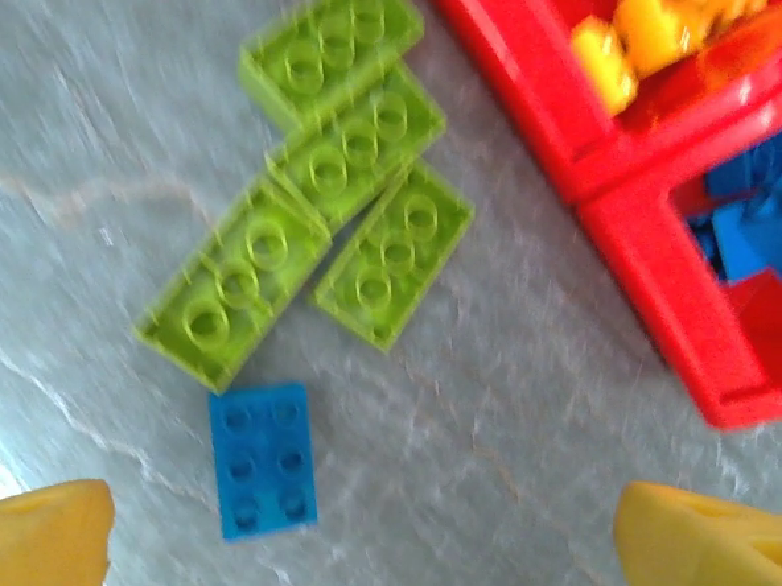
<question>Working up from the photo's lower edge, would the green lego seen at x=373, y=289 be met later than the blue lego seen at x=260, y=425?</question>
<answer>yes</answer>
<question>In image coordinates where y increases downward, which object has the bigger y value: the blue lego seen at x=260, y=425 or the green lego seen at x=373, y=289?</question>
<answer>the blue lego</answer>
